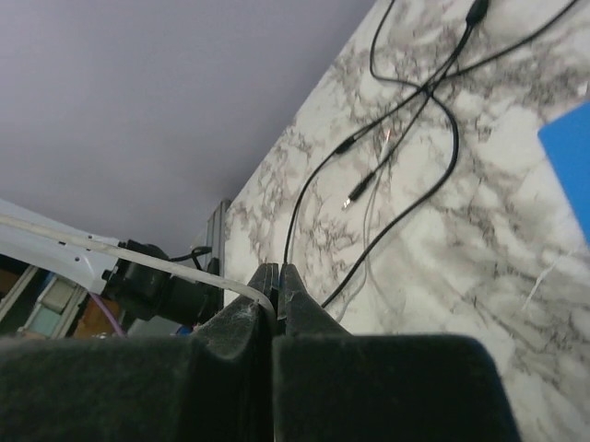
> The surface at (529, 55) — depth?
25.4 cm
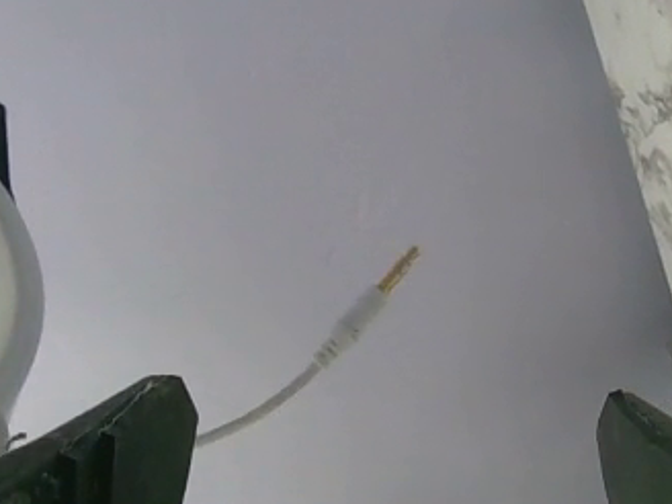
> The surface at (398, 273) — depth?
67.2 cm
